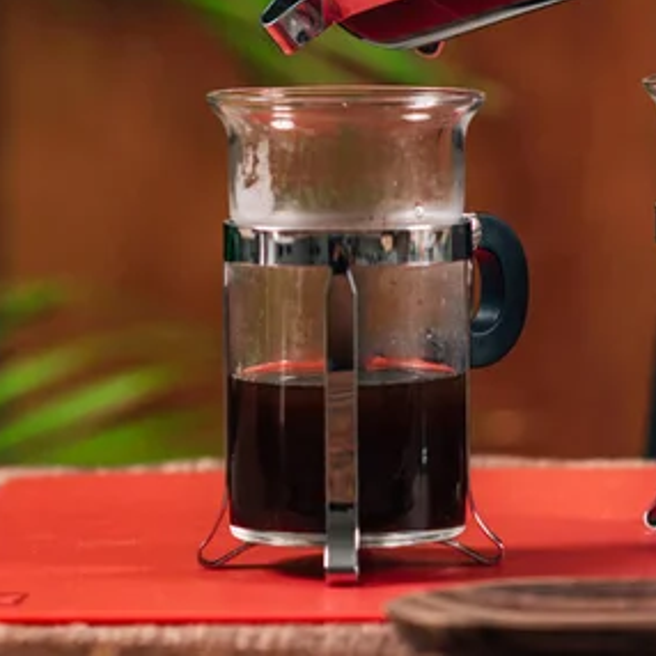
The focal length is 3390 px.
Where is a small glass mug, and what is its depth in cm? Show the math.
Position in the image: (354, 317)
Edge pixels: (349, 579), (358, 88)
Size in pixels = √((358 − 349)² + (579 − 88)²) = 491 px
Real size ≈ 12.8 cm
Depth = focal length × real size ÷ size in pixels = 3390 × 12.8 ÷ 491 = 88.4 cm
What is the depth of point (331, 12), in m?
0.936
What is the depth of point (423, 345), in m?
0.891
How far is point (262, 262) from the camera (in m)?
0.885
